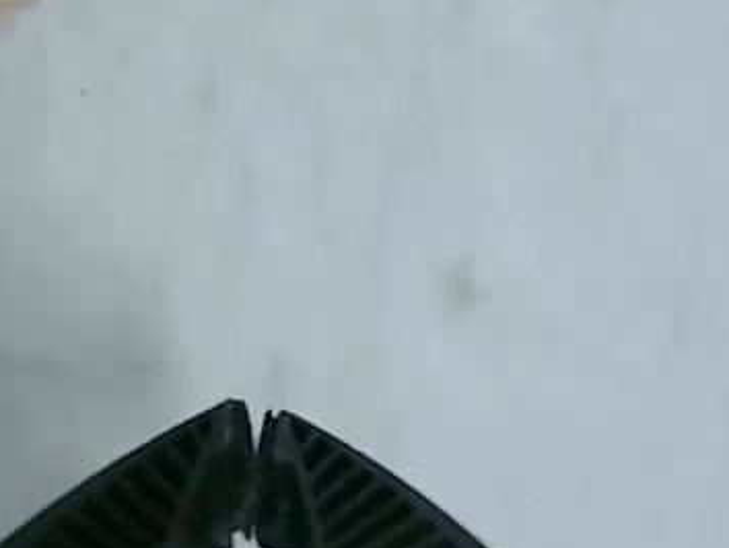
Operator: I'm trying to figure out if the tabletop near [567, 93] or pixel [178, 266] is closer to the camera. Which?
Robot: That would be pixel [178, 266].
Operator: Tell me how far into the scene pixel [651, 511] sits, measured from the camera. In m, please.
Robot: About 0.178m from the camera.
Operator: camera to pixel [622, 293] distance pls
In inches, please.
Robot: Approximately 7.0in.
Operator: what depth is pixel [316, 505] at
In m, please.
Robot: 0.106m or so.
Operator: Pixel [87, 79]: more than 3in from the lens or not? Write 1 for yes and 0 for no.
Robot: 1
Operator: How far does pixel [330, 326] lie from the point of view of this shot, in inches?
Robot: 6.2in or so.
